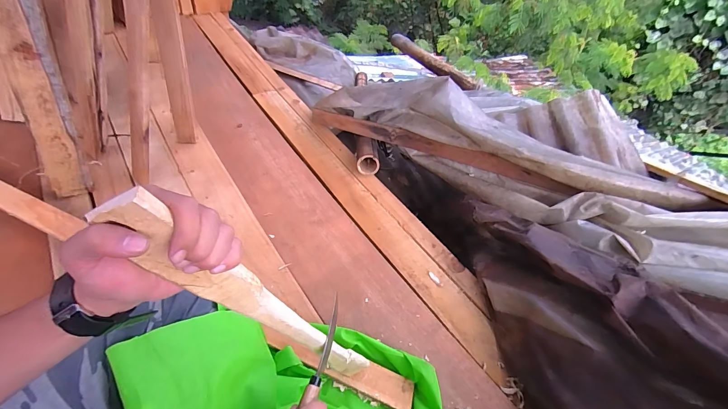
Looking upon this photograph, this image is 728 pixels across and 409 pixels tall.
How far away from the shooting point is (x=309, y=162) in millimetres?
1014

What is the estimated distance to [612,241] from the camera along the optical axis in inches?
27.24

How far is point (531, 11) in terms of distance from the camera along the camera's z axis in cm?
223.1

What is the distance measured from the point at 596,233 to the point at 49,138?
119.7 cm

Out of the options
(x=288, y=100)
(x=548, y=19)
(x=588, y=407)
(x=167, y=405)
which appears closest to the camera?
(x=167, y=405)

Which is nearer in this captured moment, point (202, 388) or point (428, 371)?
point (202, 388)

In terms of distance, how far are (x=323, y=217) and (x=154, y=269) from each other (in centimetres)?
61.3

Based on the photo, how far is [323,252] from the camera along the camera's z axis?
794 mm

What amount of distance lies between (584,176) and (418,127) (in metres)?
0.431

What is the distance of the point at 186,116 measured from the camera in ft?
3.187

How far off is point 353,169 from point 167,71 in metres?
0.585

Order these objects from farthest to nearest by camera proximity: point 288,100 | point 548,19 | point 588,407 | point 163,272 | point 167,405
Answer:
point 548,19 > point 288,100 > point 588,407 > point 167,405 > point 163,272

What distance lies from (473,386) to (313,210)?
539 mm

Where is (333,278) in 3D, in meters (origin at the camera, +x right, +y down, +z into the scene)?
(-0.070, 0.168, 0.750)

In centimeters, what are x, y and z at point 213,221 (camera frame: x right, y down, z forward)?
(-11.9, 1.4, 26.2)

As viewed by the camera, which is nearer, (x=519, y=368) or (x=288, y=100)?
(x=519, y=368)

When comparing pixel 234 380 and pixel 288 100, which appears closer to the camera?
pixel 234 380

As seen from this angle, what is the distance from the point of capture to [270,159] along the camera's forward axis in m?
0.994

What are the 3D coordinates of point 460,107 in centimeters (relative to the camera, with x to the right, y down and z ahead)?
(25.5, -25.5, 87.1)

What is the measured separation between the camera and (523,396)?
613 millimetres

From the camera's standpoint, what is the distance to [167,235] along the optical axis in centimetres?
24.0

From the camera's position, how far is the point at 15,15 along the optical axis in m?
0.578

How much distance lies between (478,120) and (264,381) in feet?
2.548
